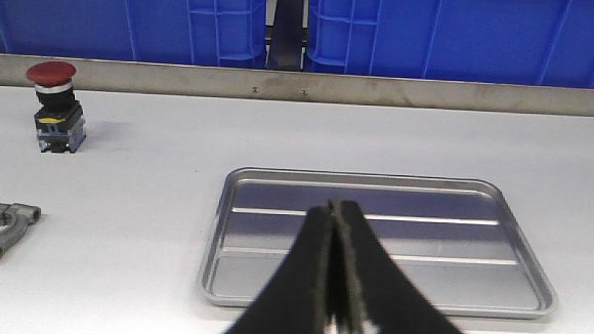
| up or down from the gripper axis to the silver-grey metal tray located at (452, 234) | down |
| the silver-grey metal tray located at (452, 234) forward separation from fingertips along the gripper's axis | 24.1cm |
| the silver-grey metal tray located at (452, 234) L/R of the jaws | right |
